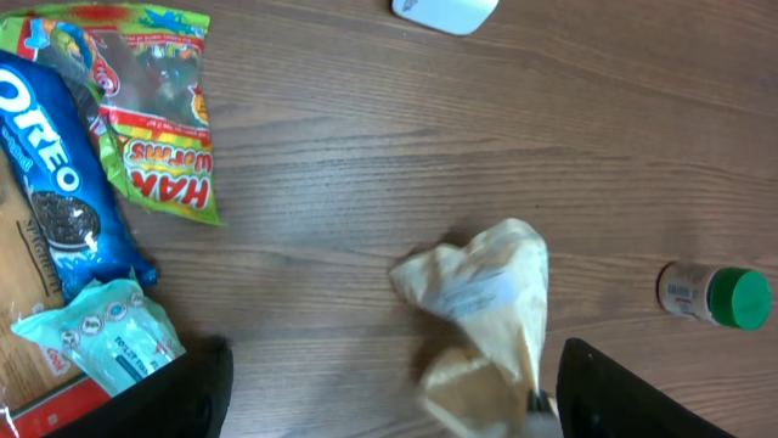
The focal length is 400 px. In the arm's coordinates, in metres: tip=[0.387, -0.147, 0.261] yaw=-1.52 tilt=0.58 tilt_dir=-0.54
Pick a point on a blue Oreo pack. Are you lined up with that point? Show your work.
Blue Oreo pack: pixel (61, 177)
Where the gripper would land: (282, 262)
Offset right in the image ≈ -0.151 m
Offset up in the image ≈ 0.063 m
Image right, in the arm's axes = (cos(yaw), sin(yaw)) = (cos(-1.52), sin(-1.52)) = (0.051, -0.999)
Image up, in the arm's axes = (-sin(yaw), cos(yaw)) = (0.999, 0.051)
Move = offset right × image right + offset up × image up = -0.151 × (0.051, -0.999) + 0.063 × (0.999, 0.051) = (0.055, 0.154) m
Target = tip + move = (0.387, -0.147) + (0.055, 0.154) = (0.442, 0.007) m
Distance to move = √(0.055² + 0.154²) = 0.164 m
Lined up (within 0.02 m)? 0.164 ≥ 0.02, so no
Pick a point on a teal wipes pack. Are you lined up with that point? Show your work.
Teal wipes pack: pixel (112, 332)
Where the gripper would land: (282, 262)
Offset right in the image ≈ -0.115 m
Offset up in the image ≈ -0.041 m
Image right, in the arm's axes = (cos(yaw), sin(yaw)) = (cos(-1.52), sin(-1.52)) = (0.051, -0.999)
Image up, in the arm's axes = (-sin(yaw), cos(yaw)) = (0.999, 0.051)
Move = offset right × image right + offset up × image up = -0.115 × (0.051, -0.999) + (-0.041) × (0.999, 0.051) = (-0.047, 0.113) m
Target = tip + move = (0.387, -0.147) + (-0.047, 0.113) = (0.340, -0.034) m
Distance to move = √((-0.047)² + 0.113²) = 0.122 m
Lined up (within 0.02 m)? 0.122 ≥ 0.02, so no
